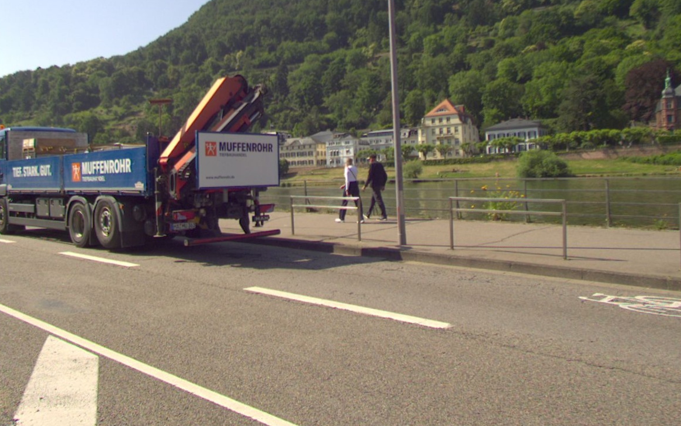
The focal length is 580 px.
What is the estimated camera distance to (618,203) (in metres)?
13.5

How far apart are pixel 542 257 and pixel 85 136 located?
13423 millimetres

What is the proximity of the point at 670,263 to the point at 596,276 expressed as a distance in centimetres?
133

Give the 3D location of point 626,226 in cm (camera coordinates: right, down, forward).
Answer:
(621, 24, 1382)

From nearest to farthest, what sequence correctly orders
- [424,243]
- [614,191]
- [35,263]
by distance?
[35,263] < [424,243] < [614,191]

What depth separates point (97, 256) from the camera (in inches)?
454

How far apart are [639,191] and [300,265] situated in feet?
25.1

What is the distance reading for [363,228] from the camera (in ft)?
48.7

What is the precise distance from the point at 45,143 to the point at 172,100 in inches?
227

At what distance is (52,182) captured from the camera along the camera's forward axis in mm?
13084

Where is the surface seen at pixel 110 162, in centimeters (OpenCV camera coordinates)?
(-465, -98, 1126)

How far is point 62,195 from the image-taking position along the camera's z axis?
42.0 ft

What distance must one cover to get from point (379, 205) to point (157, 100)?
7518 mm

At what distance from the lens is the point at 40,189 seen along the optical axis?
13.6 meters

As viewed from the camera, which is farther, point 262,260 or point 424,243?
point 424,243

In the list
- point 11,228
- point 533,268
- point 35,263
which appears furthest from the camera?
point 11,228

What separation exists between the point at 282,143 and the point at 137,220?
10.4 ft

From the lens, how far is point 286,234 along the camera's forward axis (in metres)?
14.0

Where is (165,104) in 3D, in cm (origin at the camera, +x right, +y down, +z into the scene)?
(-327, -197, 1053)

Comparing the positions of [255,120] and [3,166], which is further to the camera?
[3,166]

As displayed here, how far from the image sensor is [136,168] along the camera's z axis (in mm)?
10658

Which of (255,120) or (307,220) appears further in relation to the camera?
(307,220)

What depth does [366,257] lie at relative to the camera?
11115 mm
